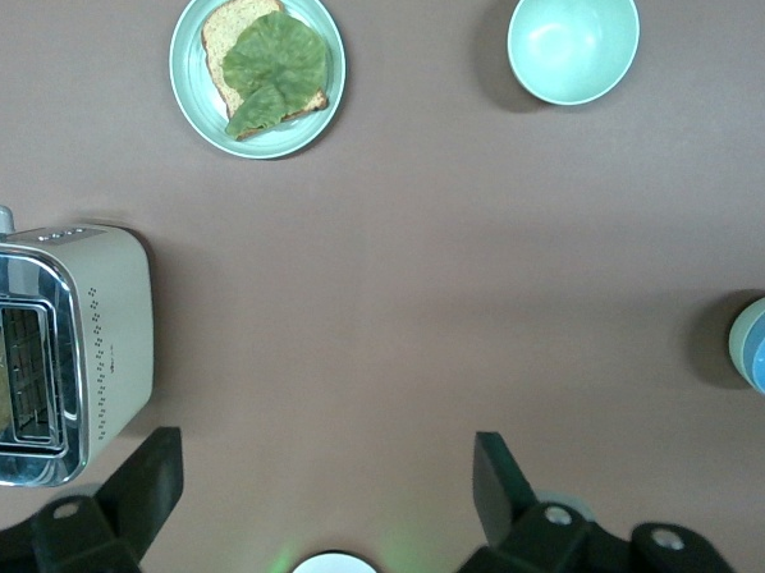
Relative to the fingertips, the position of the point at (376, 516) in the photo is lower.
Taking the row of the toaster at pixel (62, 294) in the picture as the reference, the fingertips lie below it.
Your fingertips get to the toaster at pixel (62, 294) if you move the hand 10 inches left, 1 inch up and 12 inches forward.
